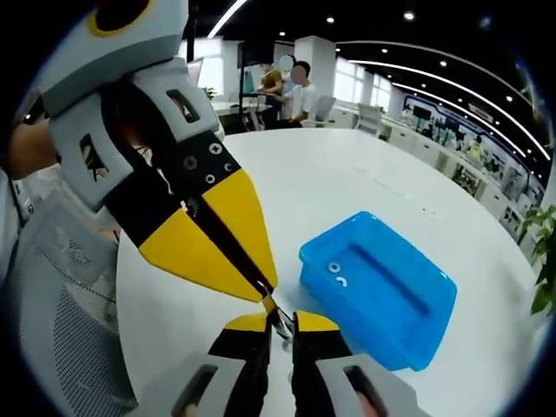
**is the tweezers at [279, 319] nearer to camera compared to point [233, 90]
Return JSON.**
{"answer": true}

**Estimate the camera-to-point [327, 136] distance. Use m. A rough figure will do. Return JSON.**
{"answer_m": 0.74}

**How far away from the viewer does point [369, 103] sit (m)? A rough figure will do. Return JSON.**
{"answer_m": 4.14}

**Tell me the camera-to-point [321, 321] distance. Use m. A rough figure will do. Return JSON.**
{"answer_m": 0.08}

